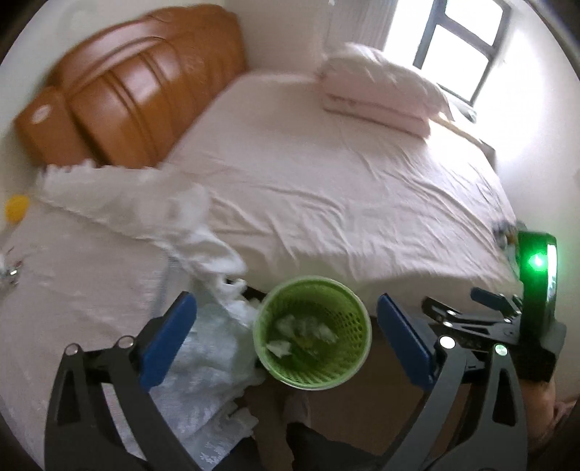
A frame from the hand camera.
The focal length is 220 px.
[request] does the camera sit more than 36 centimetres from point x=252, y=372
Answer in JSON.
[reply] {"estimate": true}
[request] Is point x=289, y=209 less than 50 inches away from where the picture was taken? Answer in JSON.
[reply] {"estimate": true}
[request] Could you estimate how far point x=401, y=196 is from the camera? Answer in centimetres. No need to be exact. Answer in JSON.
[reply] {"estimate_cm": 74}
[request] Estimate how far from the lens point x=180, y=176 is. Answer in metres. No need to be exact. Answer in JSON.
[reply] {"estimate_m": 0.26}
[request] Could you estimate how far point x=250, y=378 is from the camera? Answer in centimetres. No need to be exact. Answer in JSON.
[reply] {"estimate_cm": 55}
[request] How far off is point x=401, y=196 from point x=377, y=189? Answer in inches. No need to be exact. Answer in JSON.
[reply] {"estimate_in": 4}
